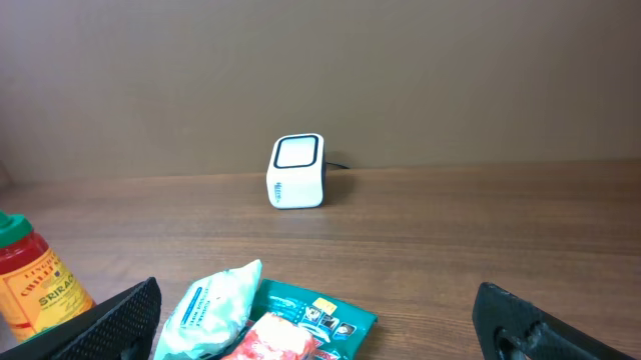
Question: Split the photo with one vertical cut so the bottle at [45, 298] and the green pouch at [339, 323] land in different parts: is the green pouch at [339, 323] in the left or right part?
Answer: right

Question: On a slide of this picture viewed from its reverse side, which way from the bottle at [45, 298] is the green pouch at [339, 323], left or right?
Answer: left

